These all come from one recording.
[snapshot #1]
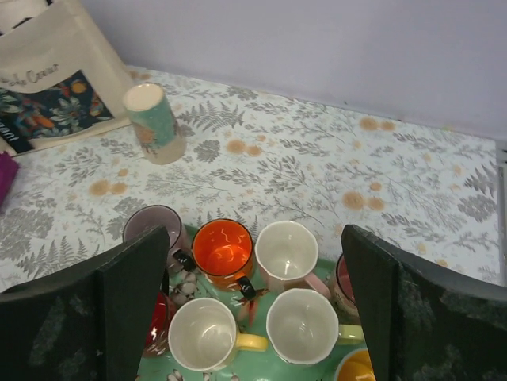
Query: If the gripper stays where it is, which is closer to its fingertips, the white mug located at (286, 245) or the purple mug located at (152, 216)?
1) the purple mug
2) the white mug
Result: 2
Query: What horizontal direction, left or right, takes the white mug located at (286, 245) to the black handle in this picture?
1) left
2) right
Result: 1
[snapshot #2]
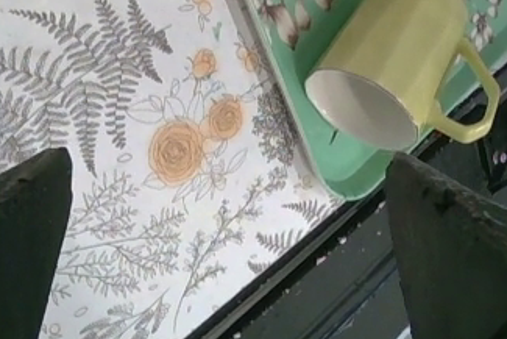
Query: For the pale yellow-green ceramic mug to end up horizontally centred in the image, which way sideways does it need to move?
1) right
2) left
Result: 2
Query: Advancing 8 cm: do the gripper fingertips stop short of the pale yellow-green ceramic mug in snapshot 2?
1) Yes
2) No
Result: 1
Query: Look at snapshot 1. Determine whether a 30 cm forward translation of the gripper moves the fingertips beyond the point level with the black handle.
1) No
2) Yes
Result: 2
